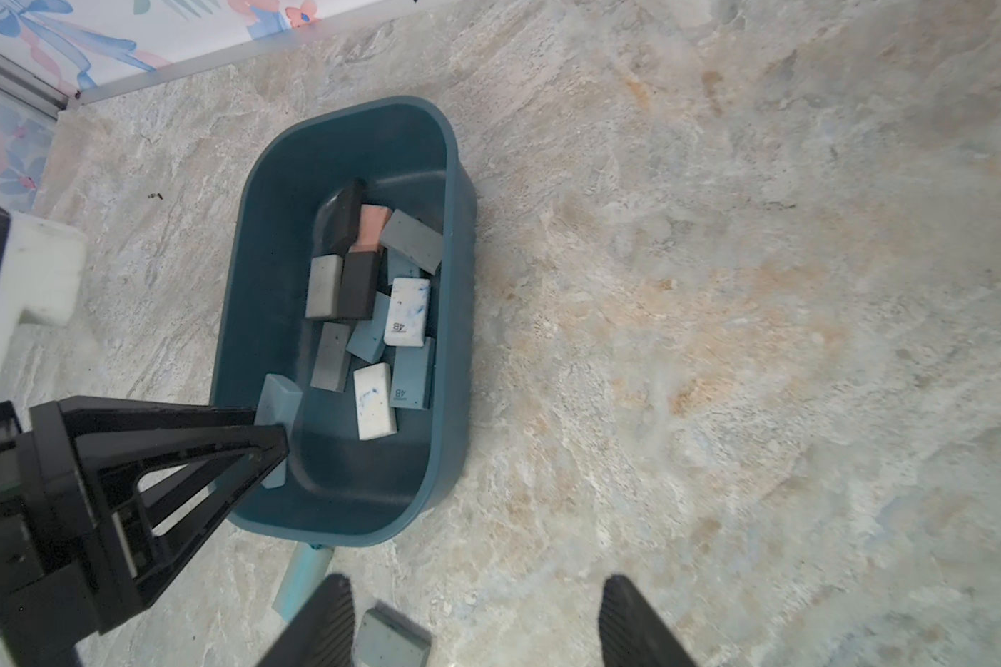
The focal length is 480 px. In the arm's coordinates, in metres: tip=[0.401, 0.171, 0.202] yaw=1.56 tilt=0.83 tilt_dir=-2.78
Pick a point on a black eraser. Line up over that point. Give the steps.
Black eraser: pixel (361, 262)
Going straight down, the gripper lands at: (611, 530)
Offset right in the picture ≈ -0.155 m
Offset up in the picture ≈ 0.159 m
Picture right, in the arm's axes = (cos(yaw), sin(yaw)) = (cos(1.56), sin(1.56)) = (0.011, 1.000)
Picture up, in the arm's axes = (-sin(yaw), cos(yaw)) = (-1.000, 0.011)
Move = offset right × picture right + offset up × picture up = -0.155 × (0.011, 1.000) + 0.159 × (-1.000, 0.011) = (-0.161, -0.153) m
New position = tip + move = (0.401, 0.171) + (-0.161, -0.153) = (0.240, 0.018) m
Distance to move = √((-0.161)² + (-0.153)²) = 0.222 m
Already lined up (within 0.02 m)? 0.222 ≥ 0.02, so no
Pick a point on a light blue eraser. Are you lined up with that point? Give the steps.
Light blue eraser: pixel (365, 342)
Going straight down, the gripper lands at: (611, 530)
Offset right in the picture ≈ -0.154 m
Offset up in the picture ≈ 0.108 m
Picture right, in the arm's axes = (cos(yaw), sin(yaw)) = (cos(1.56), sin(1.56)) = (0.011, 1.000)
Picture up, in the arm's axes = (-sin(yaw), cos(yaw)) = (-1.000, 0.011)
Move = offset right × picture right + offset up × picture up = -0.154 × (0.011, 1.000) + 0.108 × (-1.000, 0.011) = (-0.110, -0.153) m
New position = tip + move = (0.401, 0.171) + (-0.110, -0.153) = (0.291, 0.018) m
Distance to move = √((-0.110)² + (-0.153)²) = 0.188 m
Lined up (within 0.02 m)? 0.188 ≥ 0.02, so no
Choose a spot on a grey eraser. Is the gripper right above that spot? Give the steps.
Grey eraser: pixel (389, 648)
Going straight down, the gripper lands at: (611, 530)
Offset right in the picture ≈ -0.130 m
Offset up in the picture ≈ -0.063 m
Picture right, in the arm's axes = (cos(yaw), sin(yaw)) = (cos(1.56), sin(1.56)) = (0.011, 1.000)
Picture up, in the arm's axes = (-sin(yaw), cos(yaw)) = (-1.000, 0.011)
Move = offset right × picture right + offset up × picture up = -0.130 × (0.011, 1.000) + (-0.063) × (-1.000, 0.011) = (0.062, -0.131) m
New position = tip + move = (0.401, 0.171) + (0.062, -0.131) = (0.463, 0.040) m
Distance to move = √(0.062² + (-0.131)²) = 0.145 m
Lined up (within 0.02 m)? 0.145 ≥ 0.02, so no
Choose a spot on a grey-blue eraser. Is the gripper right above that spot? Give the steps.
Grey-blue eraser: pixel (413, 362)
Going straight down, the gripper lands at: (611, 530)
Offset right in the picture ≈ -0.117 m
Offset up in the picture ≈ 0.093 m
Picture right, in the arm's axes = (cos(yaw), sin(yaw)) = (cos(1.56), sin(1.56)) = (0.011, 1.000)
Picture up, in the arm's axes = (-sin(yaw), cos(yaw)) = (-1.000, 0.011)
Move = offset right × picture right + offset up × picture up = -0.117 × (0.011, 1.000) + 0.093 × (-1.000, 0.011) = (-0.094, -0.116) m
New position = tip + move = (0.401, 0.171) + (-0.094, -0.116) = (0.307, 0.055) m
Distance to move = √((-0.094)² + (-0.116)²) = 0.149 m
Lined up (within 0.02 m)? 0.149 ≥ 0.02, so no
